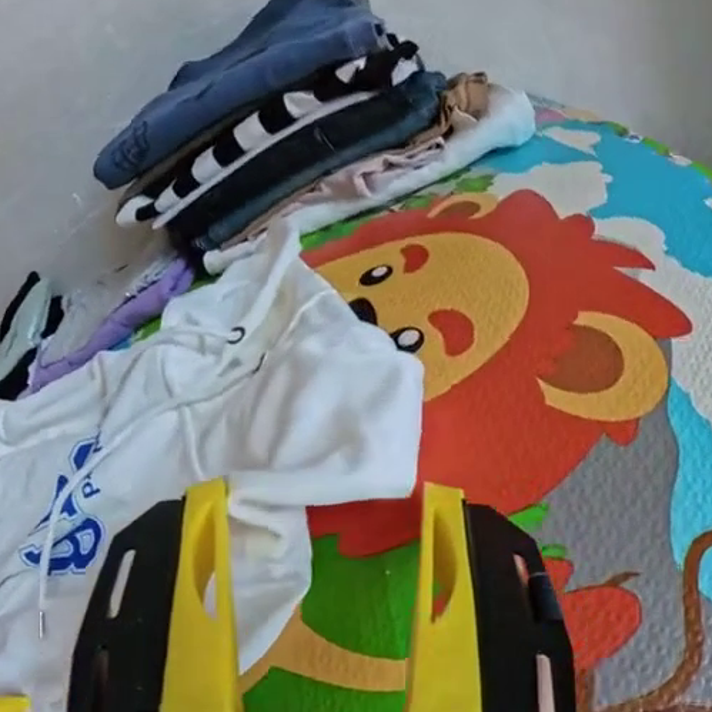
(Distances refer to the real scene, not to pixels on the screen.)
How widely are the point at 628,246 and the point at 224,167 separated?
16.95 inches

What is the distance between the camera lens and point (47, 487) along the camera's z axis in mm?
366

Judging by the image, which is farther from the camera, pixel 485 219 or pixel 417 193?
pixel 417 193

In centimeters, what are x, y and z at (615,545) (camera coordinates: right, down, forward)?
(12.4, 7.7, 15.2)

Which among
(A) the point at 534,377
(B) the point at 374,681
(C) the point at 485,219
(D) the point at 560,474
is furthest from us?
(C) the point at 485,219

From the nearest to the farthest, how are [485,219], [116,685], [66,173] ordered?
[116,685]
[485,219]
[66,173]

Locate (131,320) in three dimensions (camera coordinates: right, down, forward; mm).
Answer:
(-330, -71, 559)

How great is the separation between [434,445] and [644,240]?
25.6 centimetres

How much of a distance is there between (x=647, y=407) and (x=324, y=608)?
211 millimetres

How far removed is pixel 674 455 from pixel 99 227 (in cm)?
101.6

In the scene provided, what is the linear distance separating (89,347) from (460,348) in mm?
578

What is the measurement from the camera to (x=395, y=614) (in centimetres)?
16.6

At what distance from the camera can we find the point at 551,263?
0.309 metres

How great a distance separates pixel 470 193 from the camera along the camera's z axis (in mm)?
447

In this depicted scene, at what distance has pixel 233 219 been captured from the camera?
53.1 cm

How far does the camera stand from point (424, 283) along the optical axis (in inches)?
13.70

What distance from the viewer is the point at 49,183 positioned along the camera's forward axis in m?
0.699

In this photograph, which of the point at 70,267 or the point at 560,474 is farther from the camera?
the point at 70,267

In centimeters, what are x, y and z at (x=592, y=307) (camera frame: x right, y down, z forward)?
(16.2, -4.3, 26.1)

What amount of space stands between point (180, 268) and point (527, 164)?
0.488 metres

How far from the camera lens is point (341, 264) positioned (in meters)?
0.435

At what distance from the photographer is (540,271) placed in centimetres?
30.6
